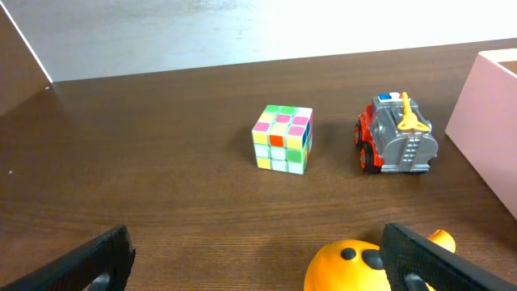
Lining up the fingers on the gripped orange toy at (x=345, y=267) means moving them 5.6 centimetres right and 7.1 centimetres down.
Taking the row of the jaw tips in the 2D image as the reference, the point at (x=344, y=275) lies below it.
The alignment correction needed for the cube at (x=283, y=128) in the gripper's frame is 2.6 centimetres right and 3.6 centimetres down.
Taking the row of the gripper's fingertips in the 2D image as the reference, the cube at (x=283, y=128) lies above it.
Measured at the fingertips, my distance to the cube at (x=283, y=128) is 19.7 centimetres.
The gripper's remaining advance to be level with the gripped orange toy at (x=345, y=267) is 4.5 centimetres.
